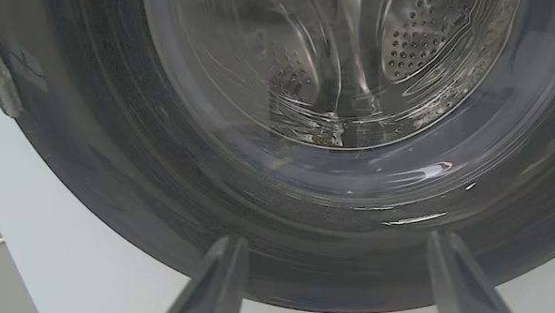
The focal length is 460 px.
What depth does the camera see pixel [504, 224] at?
13.8 inches.
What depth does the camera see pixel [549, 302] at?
17.7 inches.
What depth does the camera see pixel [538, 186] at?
13.3 inches.
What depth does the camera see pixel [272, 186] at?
15.1 inches.
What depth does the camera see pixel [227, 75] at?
15.0 inches.
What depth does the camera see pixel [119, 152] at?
13.6 inches.
